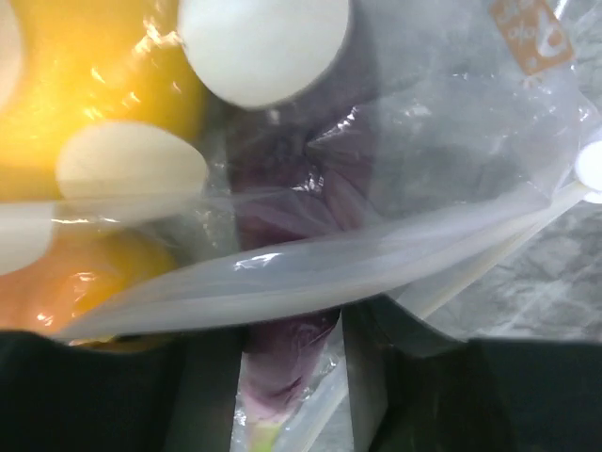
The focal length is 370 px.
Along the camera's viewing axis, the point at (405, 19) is 12.5 cm out.
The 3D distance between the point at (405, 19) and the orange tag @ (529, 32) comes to 4.4 cm.
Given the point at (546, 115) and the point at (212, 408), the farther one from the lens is the point at (546, 115).
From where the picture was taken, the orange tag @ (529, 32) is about 12.8 cm away.
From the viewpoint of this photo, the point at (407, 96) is 13.3 cm away.
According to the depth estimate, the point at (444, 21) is 12.6 cm from the camera.
